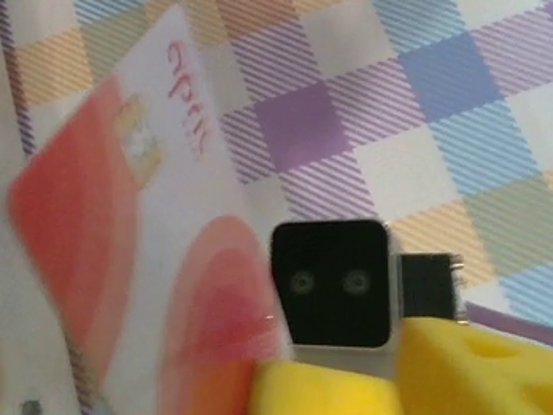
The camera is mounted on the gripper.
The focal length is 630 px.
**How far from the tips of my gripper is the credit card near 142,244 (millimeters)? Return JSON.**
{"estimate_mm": 22}

